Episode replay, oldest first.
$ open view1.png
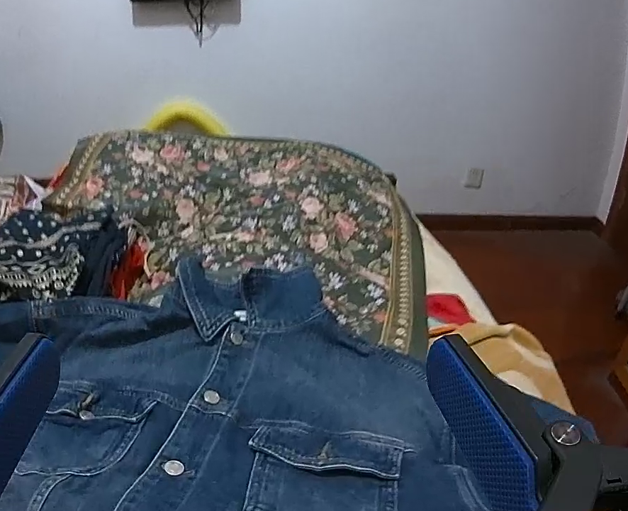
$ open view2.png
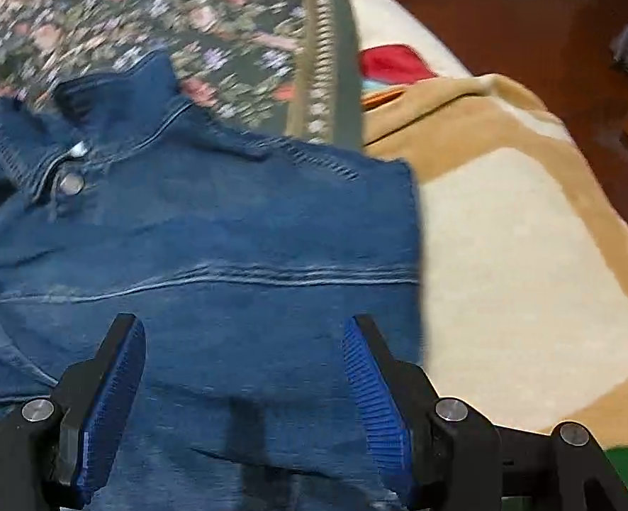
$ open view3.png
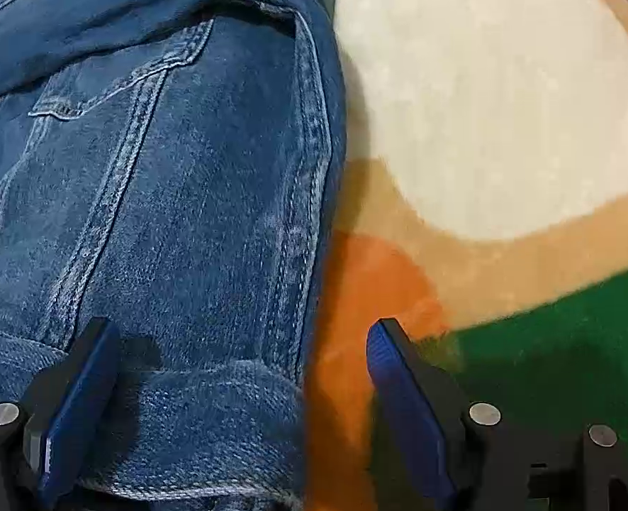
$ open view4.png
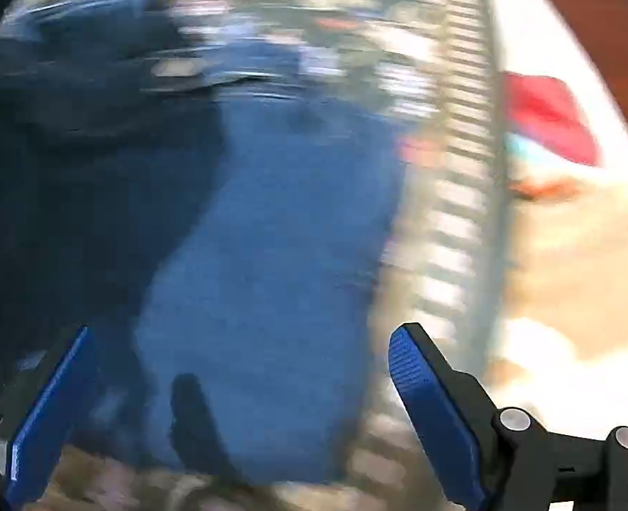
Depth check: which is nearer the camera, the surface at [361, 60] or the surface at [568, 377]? Going with the surface at [568, 377].
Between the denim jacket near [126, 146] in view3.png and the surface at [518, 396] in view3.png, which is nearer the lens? The surface at [518, 396] in view3.png is closest.
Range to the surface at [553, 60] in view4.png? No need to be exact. Around 0.33 m.
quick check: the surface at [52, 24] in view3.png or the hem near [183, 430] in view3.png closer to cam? The closer one is the hem near [183, 430] in view3.png.
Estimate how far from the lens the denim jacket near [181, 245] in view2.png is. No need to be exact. 0.27 m from the camera.
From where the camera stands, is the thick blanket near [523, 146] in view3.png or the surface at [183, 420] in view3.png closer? Closer: the surface at [183, 420] in view3.png
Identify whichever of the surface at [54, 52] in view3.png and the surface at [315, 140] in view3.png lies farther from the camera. The surface at [54, 52] in view3.png, by depth.
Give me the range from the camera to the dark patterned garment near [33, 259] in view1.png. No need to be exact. 0.48 m or so.
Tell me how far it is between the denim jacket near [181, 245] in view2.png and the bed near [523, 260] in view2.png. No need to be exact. roughly 0.22 m
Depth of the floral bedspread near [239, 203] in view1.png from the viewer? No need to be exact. The floral bedspread near [239, 203] in view1.png sits about 0.81 m away.
